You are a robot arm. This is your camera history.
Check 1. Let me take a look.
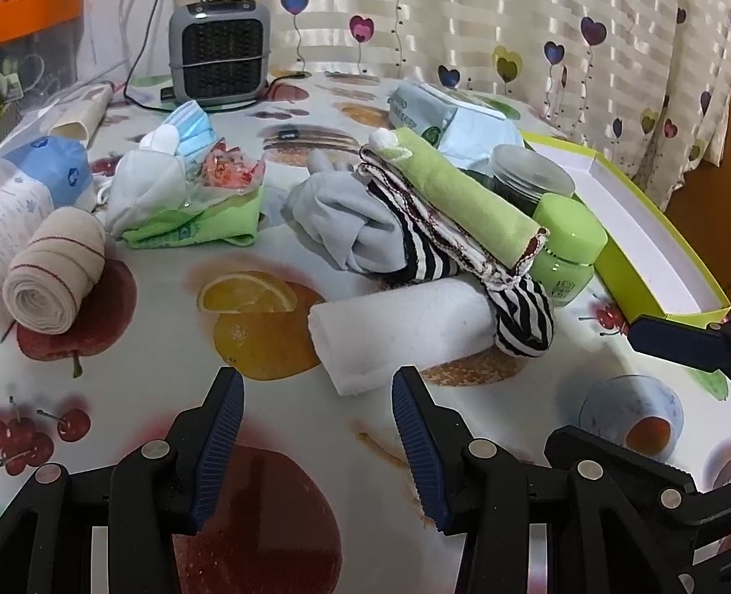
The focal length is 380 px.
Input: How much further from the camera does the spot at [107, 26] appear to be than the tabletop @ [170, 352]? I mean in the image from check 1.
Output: Roughly 10.5 in.
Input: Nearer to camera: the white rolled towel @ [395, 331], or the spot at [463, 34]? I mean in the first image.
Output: The white rolled towel @ [395, 331].
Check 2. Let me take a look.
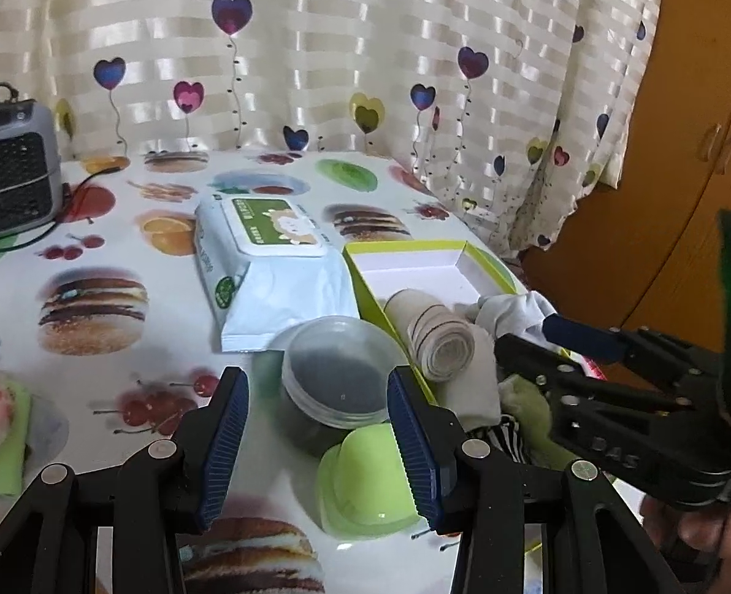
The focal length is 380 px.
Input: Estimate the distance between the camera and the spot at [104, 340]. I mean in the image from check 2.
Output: Roughly 8.7 in.
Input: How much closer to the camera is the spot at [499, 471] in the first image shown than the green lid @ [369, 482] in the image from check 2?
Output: 3.0 in.
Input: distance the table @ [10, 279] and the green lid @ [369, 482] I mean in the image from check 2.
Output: Roughly 13.0 in.
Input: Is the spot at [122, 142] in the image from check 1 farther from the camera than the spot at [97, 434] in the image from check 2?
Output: Yes.
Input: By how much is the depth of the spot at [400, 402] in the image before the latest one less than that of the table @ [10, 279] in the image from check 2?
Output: 4.1 in.
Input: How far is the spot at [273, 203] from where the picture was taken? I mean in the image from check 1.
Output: Roughly 10.4 in.
